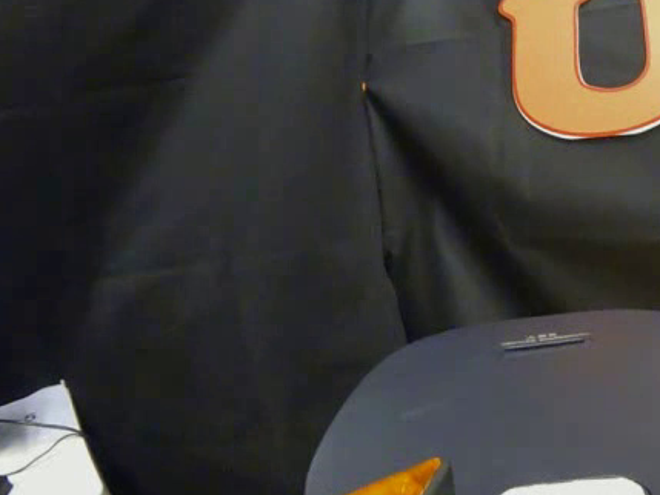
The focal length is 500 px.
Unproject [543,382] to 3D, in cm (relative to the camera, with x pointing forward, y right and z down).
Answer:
(20.4, 9.6, 7.3)

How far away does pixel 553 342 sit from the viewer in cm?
24.0

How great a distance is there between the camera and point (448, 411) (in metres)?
0.21

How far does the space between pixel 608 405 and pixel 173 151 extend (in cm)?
76.9

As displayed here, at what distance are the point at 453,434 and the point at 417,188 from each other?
2.154 feet

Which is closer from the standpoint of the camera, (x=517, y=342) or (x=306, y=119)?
(x=517, y=342)

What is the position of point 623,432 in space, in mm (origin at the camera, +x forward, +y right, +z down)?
(148, 105, 83)

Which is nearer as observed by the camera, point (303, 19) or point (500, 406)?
point (500, 406)

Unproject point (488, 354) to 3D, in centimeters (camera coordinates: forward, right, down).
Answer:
(25.1, 8.4, 6.7)

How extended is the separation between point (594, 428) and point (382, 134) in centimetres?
73.2

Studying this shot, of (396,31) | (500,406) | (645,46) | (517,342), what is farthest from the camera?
(396,31)

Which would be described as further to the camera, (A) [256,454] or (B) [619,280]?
(A) [256,454]

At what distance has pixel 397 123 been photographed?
0.80 m

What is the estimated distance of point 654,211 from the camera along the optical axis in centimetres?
48.3

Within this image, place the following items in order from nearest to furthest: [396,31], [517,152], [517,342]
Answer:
[517,342] → [517,152] → [396,31]

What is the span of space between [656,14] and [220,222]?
728 mm

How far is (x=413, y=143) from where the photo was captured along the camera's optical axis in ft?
2.56

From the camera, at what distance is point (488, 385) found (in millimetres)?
218

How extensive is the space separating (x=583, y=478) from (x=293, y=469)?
78.9 cm

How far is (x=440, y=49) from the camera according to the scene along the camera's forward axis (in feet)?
2.41

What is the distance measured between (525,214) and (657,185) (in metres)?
0.19

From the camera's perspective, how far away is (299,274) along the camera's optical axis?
2.707ft

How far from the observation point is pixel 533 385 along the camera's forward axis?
204 millimetres
